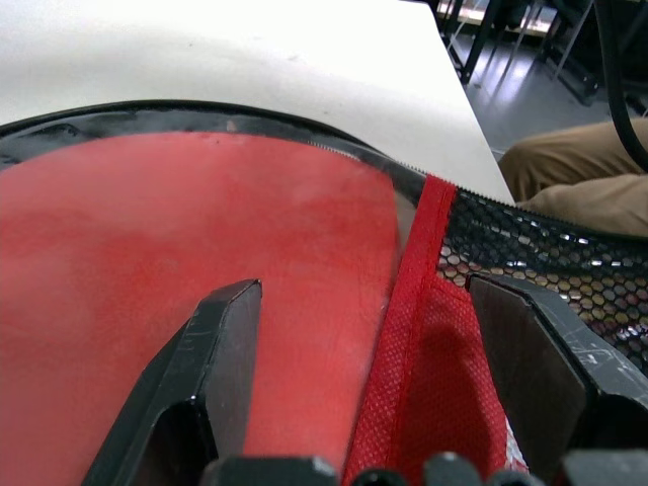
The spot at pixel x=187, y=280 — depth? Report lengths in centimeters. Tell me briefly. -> About 11.8 centimetres.
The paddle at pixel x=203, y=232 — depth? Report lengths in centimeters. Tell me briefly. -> About 13.2 centimetres.
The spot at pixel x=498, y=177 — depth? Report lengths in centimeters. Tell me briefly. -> About 20.1 centimetres.
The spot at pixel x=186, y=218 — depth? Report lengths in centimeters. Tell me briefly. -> About 13.5 centimetres.
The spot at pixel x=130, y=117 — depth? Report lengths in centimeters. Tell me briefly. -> About 17.2 centimetres.
